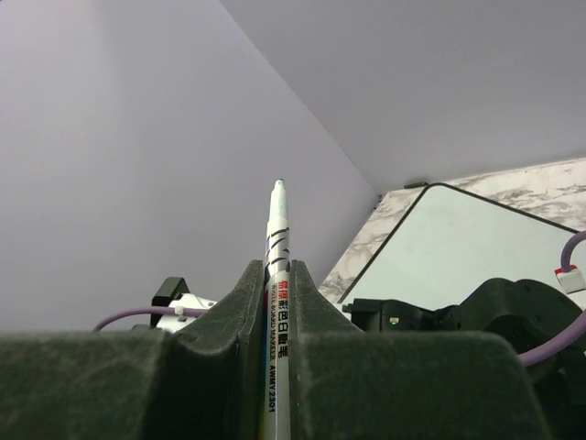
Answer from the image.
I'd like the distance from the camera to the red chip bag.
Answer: I don't see the red chip bag anywhere in the frame.
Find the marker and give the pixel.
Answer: (x=278, y=220)
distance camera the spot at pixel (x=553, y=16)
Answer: 53.4 cm
